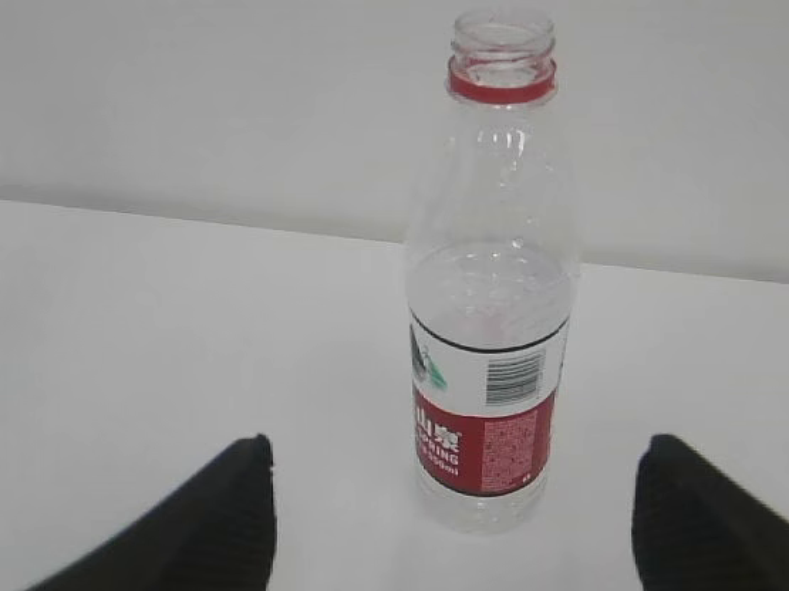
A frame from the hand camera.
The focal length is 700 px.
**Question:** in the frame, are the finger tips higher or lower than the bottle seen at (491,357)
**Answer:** Lower.

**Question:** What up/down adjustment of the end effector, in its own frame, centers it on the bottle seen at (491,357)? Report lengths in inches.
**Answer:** Down by 1.7 in.

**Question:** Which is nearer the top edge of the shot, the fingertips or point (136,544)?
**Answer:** The fingertips.

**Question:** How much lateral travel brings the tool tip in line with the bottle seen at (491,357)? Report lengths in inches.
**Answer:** Right by 0.6 in.

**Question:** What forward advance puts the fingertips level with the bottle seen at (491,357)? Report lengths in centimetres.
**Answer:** 11.8 cm.

